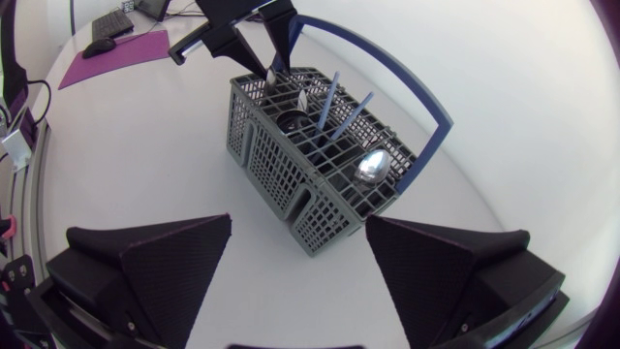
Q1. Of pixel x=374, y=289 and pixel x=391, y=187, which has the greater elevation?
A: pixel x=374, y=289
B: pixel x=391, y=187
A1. B: pixel x=391, y=187

